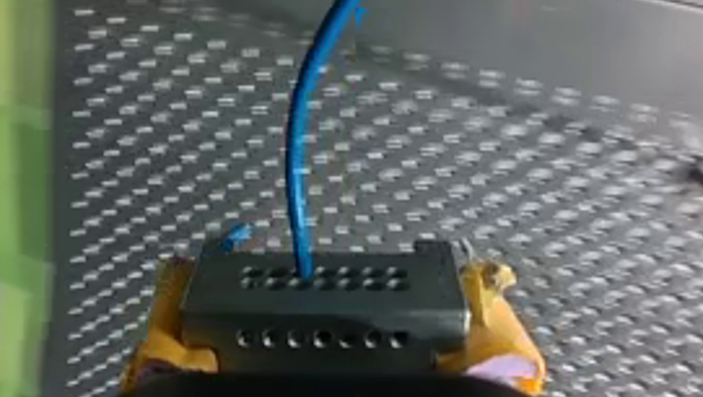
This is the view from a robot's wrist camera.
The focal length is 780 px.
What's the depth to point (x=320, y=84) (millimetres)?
It's about 465 millimetres away.

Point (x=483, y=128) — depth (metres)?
Estimated at 0.455 metres.

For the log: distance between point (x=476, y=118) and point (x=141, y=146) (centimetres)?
I get 21.2 centimetres.

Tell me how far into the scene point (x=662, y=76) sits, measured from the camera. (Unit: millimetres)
428 millimetres, roughly.

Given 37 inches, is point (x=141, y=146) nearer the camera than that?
Yes

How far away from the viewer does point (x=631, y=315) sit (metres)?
Approximately 0.474 metres.

